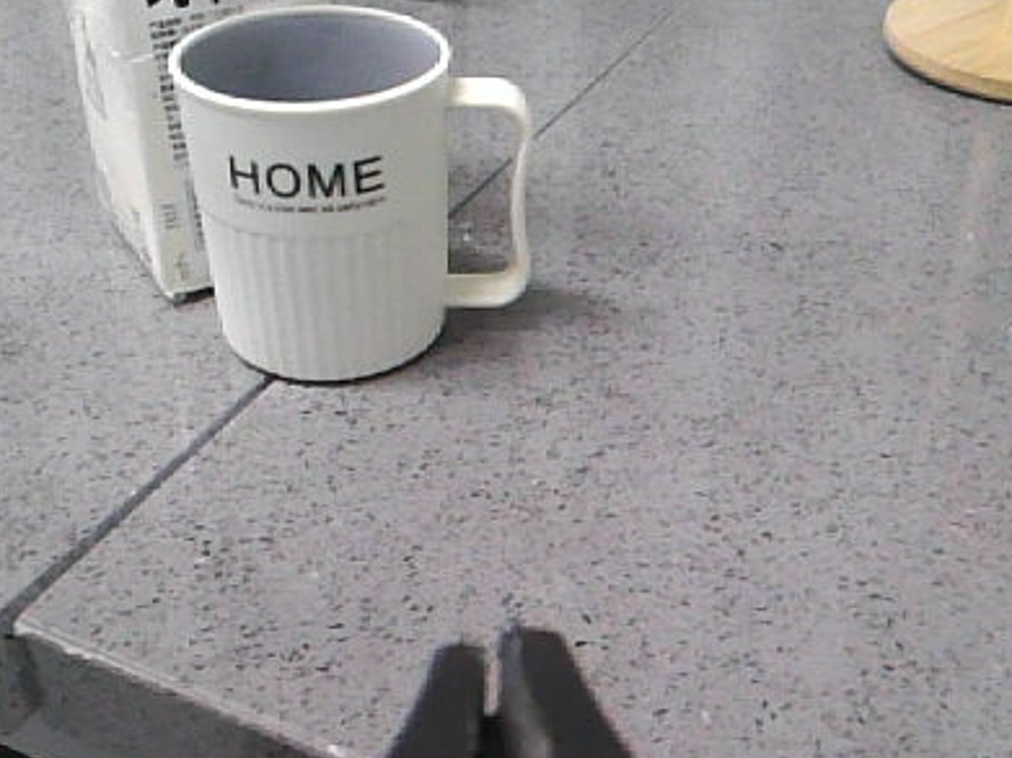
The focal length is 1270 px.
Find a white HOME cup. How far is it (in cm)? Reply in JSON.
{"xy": [311, 107], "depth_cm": 34.6}
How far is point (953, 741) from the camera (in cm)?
29.3
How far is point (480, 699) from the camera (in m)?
0.100
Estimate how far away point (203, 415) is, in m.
0.393
